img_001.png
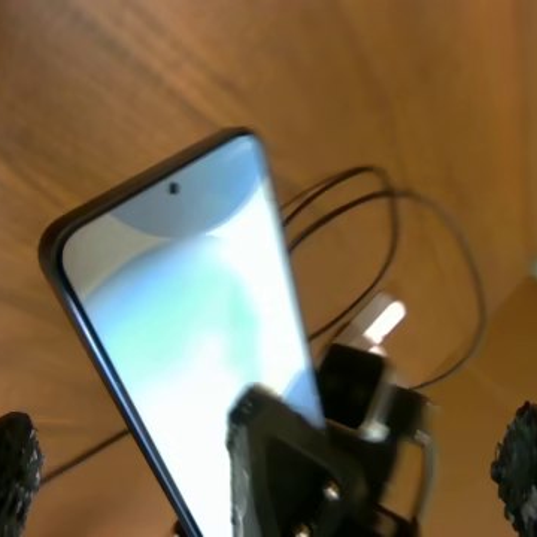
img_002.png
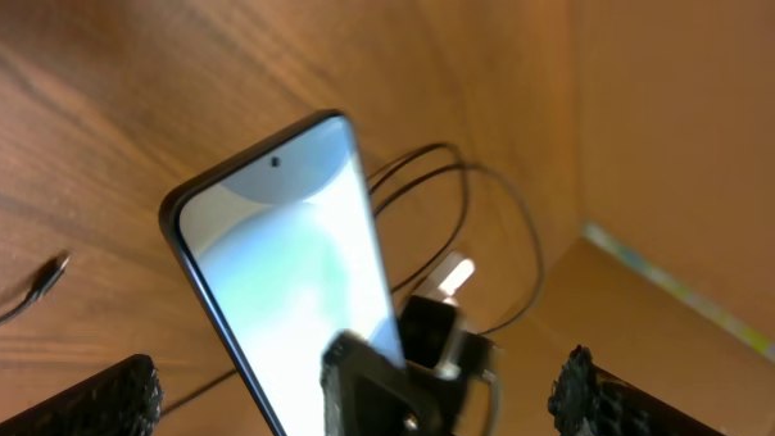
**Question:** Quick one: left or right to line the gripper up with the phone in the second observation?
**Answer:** left

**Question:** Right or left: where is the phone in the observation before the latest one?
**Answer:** left

